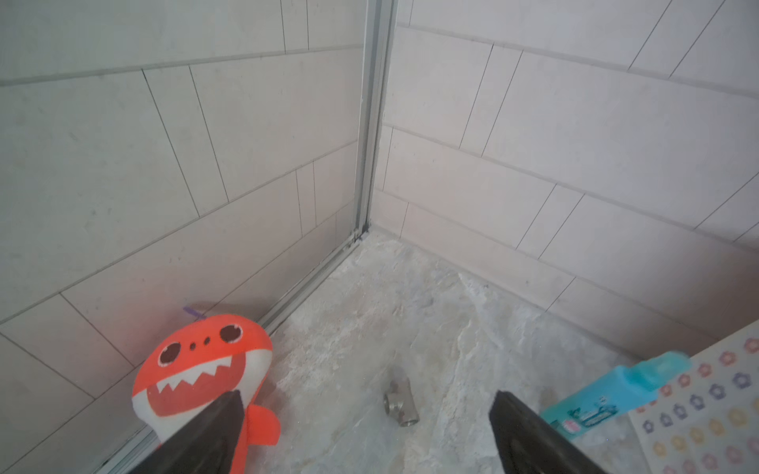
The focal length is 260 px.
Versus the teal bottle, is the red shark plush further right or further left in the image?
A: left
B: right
A
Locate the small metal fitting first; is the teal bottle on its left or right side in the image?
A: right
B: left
A
